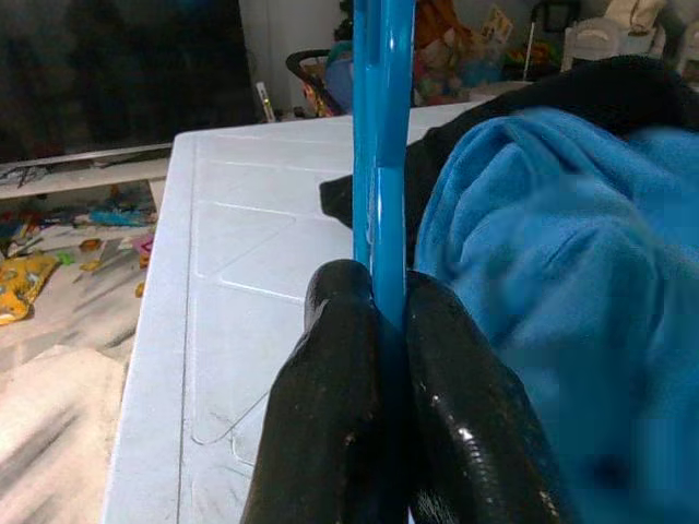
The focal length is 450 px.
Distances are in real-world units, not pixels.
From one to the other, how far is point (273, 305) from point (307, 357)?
220 millimetres

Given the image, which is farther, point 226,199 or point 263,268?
point 226,199

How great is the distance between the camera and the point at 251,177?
491 mm

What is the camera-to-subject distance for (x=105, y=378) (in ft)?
4.214

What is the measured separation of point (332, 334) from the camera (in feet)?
0.222

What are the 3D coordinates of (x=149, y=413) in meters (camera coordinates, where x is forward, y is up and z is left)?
(0.211, -0.072, 0.097)

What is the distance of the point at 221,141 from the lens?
62.9 cm

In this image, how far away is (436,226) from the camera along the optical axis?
0.211m

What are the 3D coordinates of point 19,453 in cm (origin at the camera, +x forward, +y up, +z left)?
(107.9, -46.8, 81.0)

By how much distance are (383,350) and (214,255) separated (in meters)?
0.286

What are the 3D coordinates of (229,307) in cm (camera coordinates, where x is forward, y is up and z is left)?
(28.2, -2.9, 7.7)

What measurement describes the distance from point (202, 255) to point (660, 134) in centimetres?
30.7

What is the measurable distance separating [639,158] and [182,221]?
13.61 inches

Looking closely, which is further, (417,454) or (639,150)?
(639,150)

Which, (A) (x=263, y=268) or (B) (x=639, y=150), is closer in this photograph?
(B) (x=639, y=150)

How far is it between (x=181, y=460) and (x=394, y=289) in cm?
15.7

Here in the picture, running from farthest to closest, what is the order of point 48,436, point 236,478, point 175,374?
point 48,436, point 175,374, point 236,478

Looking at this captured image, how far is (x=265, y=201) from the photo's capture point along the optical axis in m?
0.430

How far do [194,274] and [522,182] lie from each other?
0.227 meters

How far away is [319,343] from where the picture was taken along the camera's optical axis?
67 mm

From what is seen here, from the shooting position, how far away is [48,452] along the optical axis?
3.528ft

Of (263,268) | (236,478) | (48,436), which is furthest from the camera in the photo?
(48,436)

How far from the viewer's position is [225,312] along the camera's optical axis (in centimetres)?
27.6
